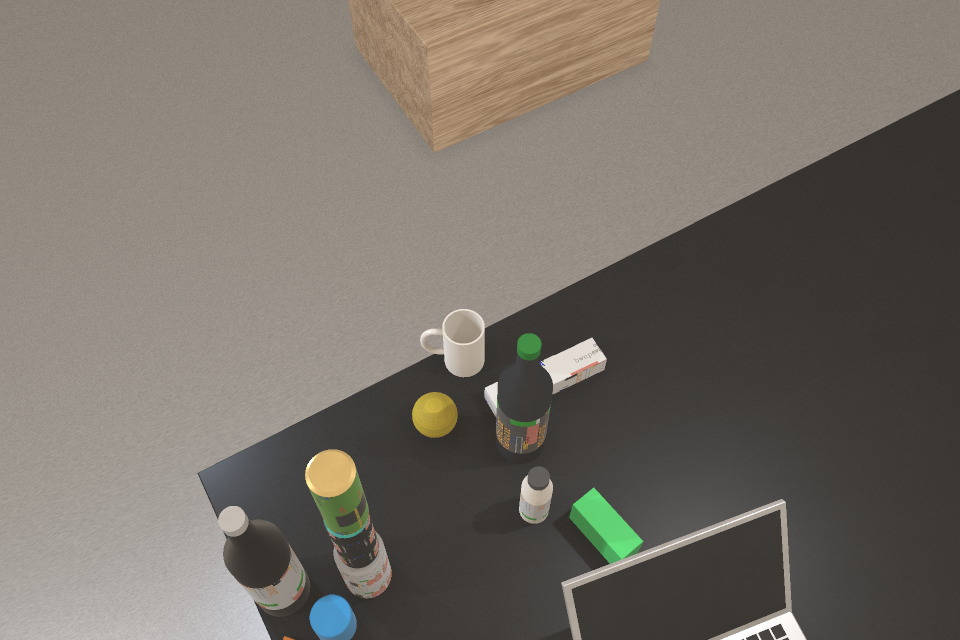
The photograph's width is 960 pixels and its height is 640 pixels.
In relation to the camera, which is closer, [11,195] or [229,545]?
[229,545]

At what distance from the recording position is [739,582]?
1.158m

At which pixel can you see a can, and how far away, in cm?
[337,491], 90.6 cm

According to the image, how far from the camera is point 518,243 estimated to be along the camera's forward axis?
2.534 metres

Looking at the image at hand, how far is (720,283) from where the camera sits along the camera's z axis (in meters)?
1.509

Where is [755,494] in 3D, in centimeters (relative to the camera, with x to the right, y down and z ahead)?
(41.1, 26.1, 131.0)

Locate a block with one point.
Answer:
(604, 527)

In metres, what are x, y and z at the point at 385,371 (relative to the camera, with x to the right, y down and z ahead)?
(-0.249, 0.136, 2.315)

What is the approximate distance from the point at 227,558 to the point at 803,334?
0.967 metres

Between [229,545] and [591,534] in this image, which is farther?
[591,534]

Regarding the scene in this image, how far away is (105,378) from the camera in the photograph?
2305mm

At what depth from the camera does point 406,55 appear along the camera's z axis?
2.539m

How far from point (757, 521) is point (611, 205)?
5.243ft

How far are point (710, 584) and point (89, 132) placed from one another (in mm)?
2415

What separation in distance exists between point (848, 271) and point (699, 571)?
0.669 metres

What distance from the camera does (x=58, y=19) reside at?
119.61 inches

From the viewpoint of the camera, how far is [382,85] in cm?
286.9

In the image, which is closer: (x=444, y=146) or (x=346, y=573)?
(x=346, y=573)

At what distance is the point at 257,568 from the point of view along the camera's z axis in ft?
3.443
